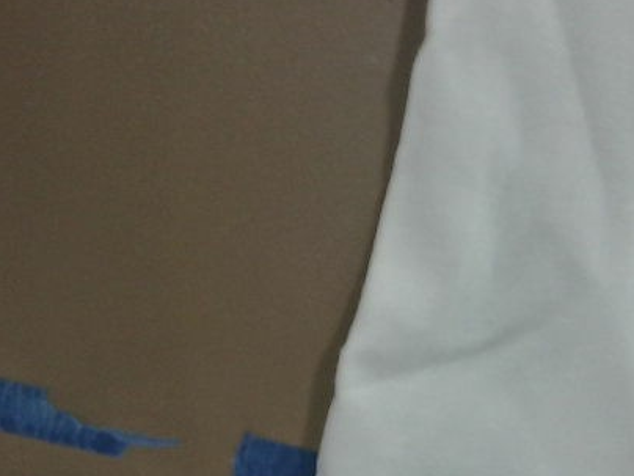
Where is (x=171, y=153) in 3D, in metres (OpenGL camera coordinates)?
(-0.027, 0.015, -0.134)

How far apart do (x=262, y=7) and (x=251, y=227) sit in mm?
39

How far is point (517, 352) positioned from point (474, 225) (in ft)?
0.087

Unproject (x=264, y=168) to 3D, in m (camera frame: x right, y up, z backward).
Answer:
(-0.010, 0.013, -0.136)

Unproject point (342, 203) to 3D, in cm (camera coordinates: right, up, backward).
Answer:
(0.5, 0.6, -13.8)

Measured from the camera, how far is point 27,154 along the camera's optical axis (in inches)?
5.18

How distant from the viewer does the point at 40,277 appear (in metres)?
0.134

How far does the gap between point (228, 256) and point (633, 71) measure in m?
0.083

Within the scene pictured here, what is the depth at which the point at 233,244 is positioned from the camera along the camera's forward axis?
5.38 inches

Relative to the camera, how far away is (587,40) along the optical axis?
0.138m

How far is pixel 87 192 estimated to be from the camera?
0.437ft

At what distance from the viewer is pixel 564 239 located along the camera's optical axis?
0.465 ft

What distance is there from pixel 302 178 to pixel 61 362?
5.7cm

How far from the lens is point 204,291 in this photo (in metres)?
0.137

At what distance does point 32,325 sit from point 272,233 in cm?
4.8

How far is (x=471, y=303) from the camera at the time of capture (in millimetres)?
141

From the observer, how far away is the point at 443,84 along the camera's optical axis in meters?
0.137
